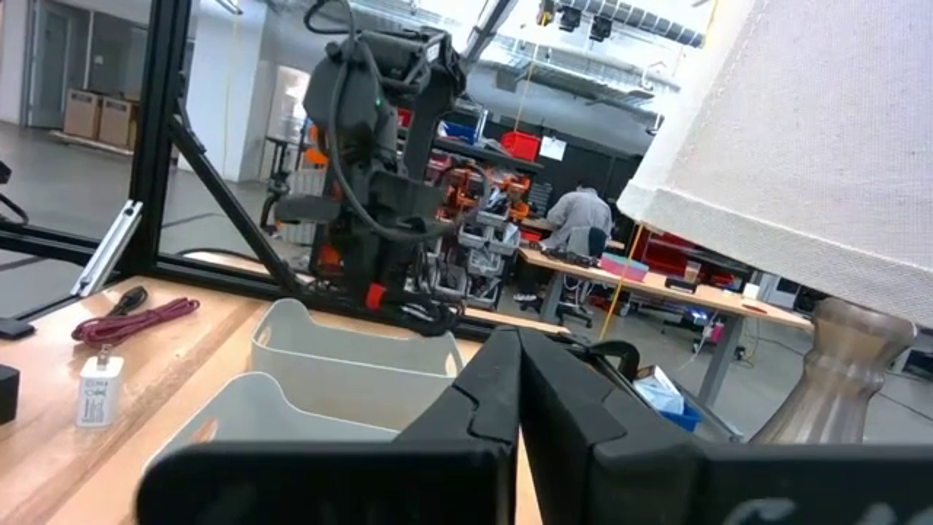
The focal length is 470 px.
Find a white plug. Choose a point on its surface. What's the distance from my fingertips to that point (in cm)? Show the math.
Where the fingertips would meet: pixel (514, 345), depth ≈ 10.9 cm
White plug: pixel (102, 381), depth ≈ 36.6 cm
Ahead = object depth − fingertip depth = 36.6 − 10.9 = 25.7 cm
Right of the fingertips ≈ -29.8 cm
Down from the fingertips ≈ 7.3 cm
Total distance = √(ahead² + right² + down²) = √(25.7² + (-29.8)² + 7.3²) = 40.0 cm
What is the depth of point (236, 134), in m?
4.550
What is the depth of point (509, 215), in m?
2.440
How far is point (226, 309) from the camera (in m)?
0.649
